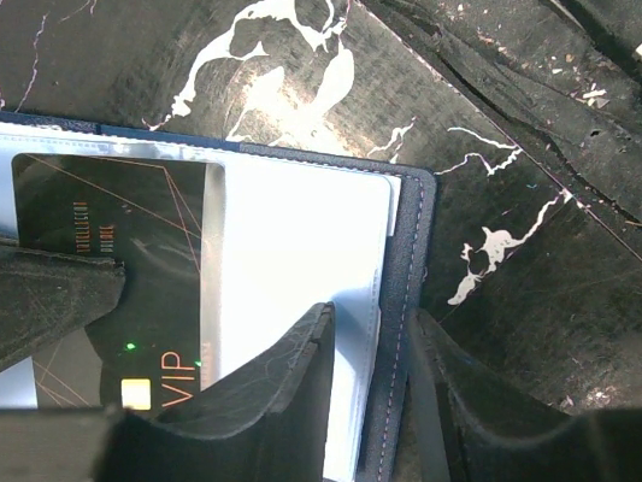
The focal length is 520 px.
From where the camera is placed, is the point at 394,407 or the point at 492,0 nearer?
the point at 492,0

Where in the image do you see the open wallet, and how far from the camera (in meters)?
[286, 239], 0.154 meters

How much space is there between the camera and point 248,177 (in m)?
0.153

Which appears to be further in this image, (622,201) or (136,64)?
(136,64)

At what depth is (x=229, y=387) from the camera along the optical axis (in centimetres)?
8.8

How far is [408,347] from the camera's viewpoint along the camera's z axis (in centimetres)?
14.9

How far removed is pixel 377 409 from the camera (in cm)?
15.9

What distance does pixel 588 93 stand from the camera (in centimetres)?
13.3

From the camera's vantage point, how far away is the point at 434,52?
0.454 ft

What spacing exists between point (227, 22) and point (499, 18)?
0.247ft

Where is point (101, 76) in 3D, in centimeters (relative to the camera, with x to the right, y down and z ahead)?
(-6.6, -5.0, 16.6)

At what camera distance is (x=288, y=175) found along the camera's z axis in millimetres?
150

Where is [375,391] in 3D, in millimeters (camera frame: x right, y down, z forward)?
(17, 46, 157)

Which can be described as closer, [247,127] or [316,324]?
[316,324]

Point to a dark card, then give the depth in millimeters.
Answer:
[105, 227], 163 millimeters

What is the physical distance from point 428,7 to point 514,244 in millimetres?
68

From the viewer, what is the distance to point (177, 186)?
0.514ft
